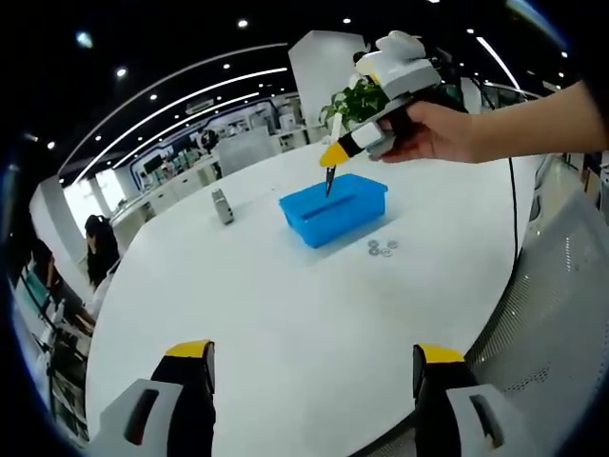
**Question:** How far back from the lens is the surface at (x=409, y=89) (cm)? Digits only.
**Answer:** 13.7

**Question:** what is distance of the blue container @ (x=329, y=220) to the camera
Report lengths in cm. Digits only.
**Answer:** 29.9

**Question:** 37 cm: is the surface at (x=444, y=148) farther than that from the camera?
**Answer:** No

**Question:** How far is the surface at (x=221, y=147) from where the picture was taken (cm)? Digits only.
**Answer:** 134.7

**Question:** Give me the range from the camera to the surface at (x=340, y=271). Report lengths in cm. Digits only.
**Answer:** 26.8

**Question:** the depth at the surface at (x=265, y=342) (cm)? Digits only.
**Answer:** 20.6

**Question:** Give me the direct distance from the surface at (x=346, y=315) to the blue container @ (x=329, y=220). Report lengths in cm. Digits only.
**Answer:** 14.5

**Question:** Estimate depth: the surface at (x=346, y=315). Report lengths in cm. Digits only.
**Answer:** 21.4

